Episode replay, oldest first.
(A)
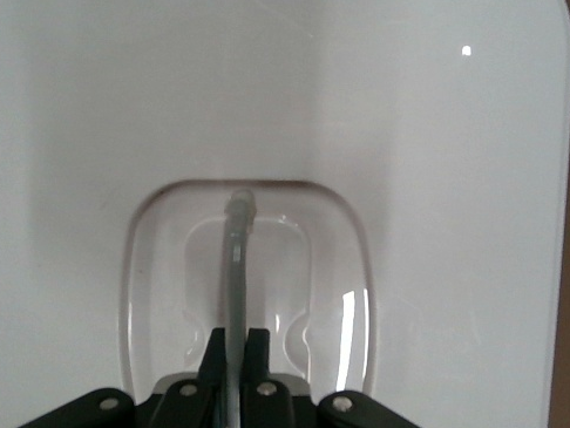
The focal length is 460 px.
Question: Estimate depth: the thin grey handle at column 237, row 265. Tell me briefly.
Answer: That's 17.5 centimetres.

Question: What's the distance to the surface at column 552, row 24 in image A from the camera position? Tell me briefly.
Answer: 18.4 centimetres.

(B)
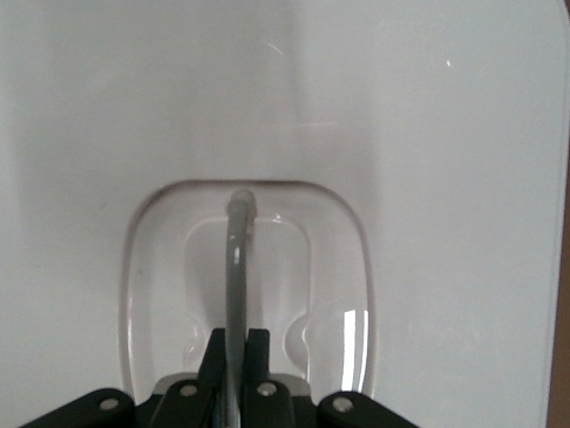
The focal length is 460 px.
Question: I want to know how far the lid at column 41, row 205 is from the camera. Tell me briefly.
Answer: It's 16.3 centimetres away.

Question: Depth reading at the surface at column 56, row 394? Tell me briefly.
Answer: I'd estimate 18.1 centimetres.

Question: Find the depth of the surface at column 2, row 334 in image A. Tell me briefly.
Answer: 19.7 centimetres from the camera.

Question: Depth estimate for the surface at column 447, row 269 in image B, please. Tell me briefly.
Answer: The depth is 16.5 centimetres.

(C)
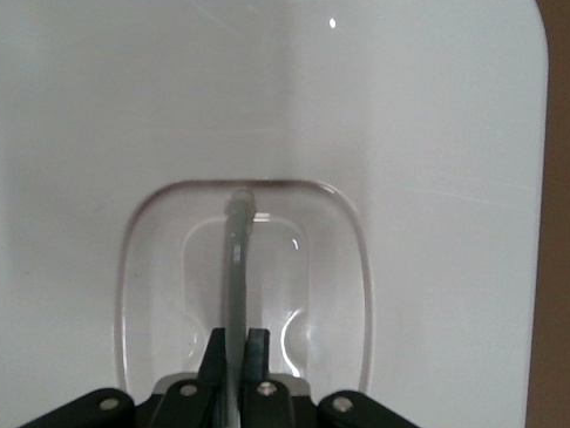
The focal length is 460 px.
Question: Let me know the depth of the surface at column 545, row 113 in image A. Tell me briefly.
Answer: About 19.4 centimetres.

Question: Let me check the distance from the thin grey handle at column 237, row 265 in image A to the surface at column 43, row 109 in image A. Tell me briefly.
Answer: Approximately 10.9 centimetres.

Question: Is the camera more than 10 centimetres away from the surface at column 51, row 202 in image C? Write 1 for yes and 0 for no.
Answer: 1

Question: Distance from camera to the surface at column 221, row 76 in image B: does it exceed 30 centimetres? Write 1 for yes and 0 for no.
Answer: 0

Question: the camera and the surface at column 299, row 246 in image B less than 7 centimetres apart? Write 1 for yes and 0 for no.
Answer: 0

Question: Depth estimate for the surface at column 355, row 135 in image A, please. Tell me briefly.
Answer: The camera is 20.4 centimetres from the surface at column 355, row 135 in image A.

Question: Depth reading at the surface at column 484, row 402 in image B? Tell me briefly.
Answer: Estimated at 17.5 centimetres.

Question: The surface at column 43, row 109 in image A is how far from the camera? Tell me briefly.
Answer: It's 19.1 centimetres away.

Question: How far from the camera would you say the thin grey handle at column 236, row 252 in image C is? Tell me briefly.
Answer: I'd estimate 17.6 centimetres.

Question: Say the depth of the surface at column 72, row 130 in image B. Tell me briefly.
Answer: Maybe 15.8 centimetres.

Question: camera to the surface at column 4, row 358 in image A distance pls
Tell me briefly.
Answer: Somewhere near 19.7 centimetres.

